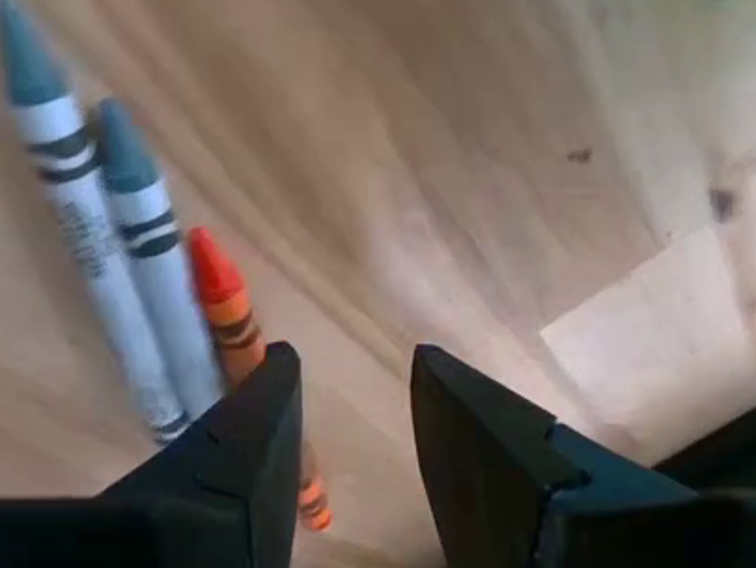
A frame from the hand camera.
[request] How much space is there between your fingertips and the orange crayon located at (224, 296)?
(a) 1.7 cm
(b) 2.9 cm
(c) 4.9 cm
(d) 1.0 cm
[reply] (b) 2.9 cm
